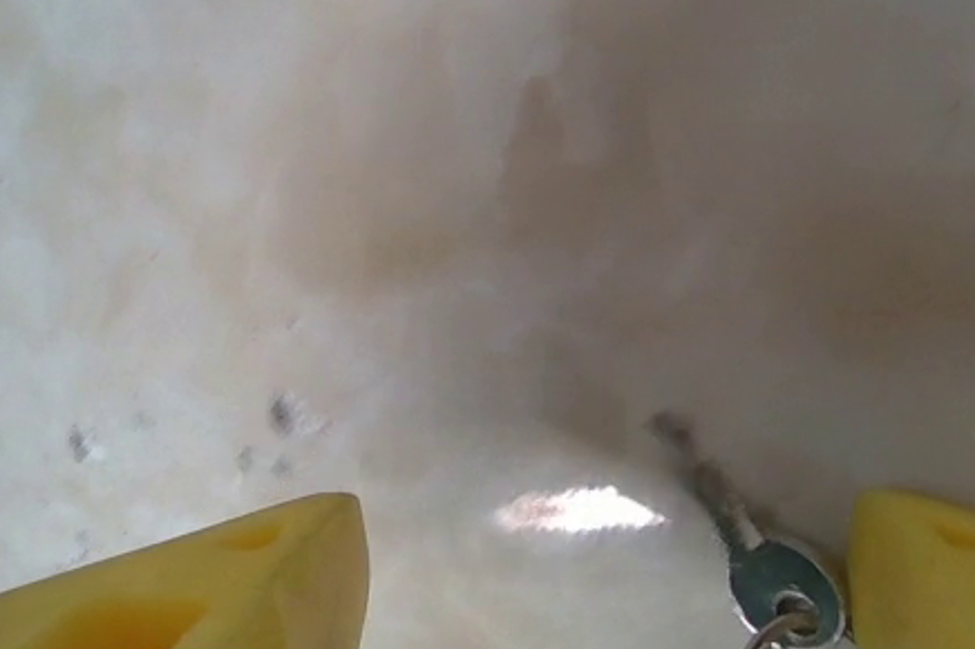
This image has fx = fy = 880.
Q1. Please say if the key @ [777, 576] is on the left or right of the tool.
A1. right

